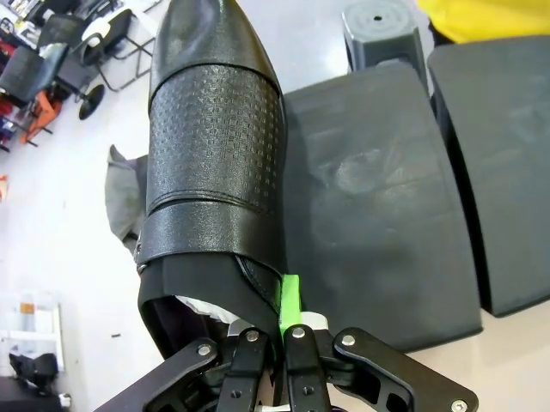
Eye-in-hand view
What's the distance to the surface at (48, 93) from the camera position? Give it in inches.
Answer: ~94.5 in.
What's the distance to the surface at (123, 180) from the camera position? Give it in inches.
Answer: ~26.9 in.
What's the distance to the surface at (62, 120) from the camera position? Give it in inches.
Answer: ~96.7 in.
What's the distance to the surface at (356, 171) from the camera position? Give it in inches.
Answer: ~10.0 in.
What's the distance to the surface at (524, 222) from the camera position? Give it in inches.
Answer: ~8.2 in.
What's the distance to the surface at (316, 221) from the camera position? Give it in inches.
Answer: ~10.3 in.
